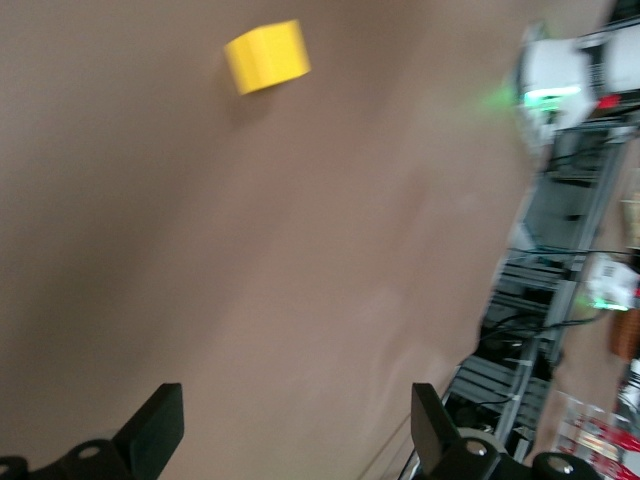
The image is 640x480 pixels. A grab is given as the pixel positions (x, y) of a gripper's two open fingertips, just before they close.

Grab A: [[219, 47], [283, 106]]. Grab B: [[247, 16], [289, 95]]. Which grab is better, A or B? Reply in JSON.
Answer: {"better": "B", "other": "slips"}

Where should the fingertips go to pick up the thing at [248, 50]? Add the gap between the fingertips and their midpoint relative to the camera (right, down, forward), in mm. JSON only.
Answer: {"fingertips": [[256, 14], [267, 105]], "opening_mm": 85, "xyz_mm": [-60, -181, 382]}

